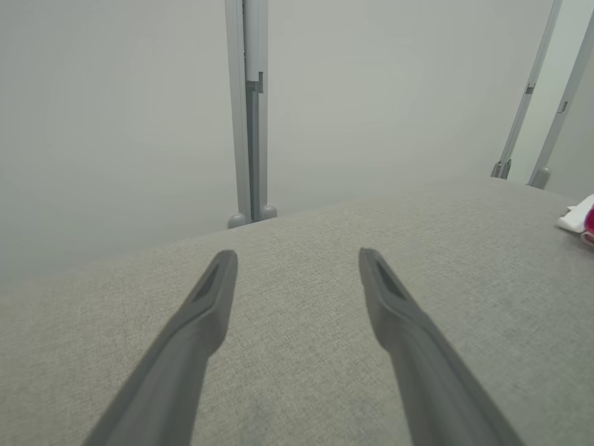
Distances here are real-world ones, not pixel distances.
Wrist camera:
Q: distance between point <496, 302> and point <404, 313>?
about 190 mm
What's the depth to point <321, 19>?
about 571 mm
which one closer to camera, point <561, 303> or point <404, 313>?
point <404, 313>
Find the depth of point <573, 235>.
about 320 mm
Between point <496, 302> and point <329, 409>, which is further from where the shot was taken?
point <496, 302>
